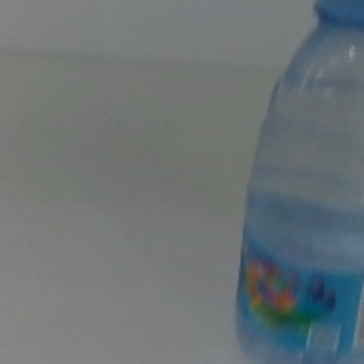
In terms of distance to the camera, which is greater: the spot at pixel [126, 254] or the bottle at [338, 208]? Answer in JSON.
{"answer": "spot at pixel [126, 254]"}

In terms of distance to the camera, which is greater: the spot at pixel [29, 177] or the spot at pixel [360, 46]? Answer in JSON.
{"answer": "spot at pixel [29, 177]"}

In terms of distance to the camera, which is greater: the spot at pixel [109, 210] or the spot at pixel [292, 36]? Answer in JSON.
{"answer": "spot at pixel [292, 36]"}

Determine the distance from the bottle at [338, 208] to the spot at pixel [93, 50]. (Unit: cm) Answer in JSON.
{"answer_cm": 35}

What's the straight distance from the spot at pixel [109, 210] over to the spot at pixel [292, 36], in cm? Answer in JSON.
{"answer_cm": 22}

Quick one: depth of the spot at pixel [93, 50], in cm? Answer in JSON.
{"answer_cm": 65}

